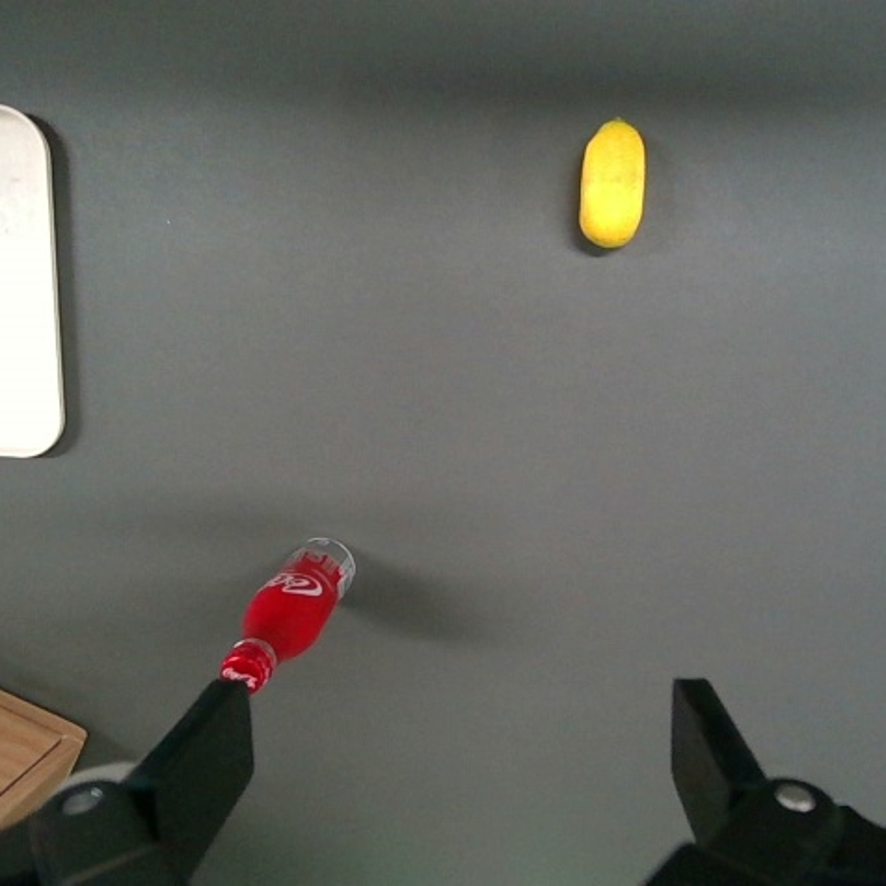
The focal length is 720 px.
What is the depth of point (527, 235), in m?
0.56
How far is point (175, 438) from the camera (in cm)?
58.7
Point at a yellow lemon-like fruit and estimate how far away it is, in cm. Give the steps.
Pixel: (611, 172)
Endpoints: (609, 247), (616, 120)
Apparent size = √((616 - 609)² + (247 - 120)²) = 127 px
Actual size ≈ 8.8 cm
Distance from the camera = focal length · actual size / apparent size = 720 · 8.8 / 127 = 49.9 cm
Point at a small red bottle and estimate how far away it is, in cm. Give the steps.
Pixel: (289, 613)
Endpoints: (257, 595), (319, 634)
Apparent size = √((319 - 257)² + (634 - 595)²) = 73 px
Actual size ≈ 5.0 cm
Distance from the camera = focal length · actual size / apparent size = 720 · 5.0 / 73 = 49.3 cm
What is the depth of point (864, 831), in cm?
9.6
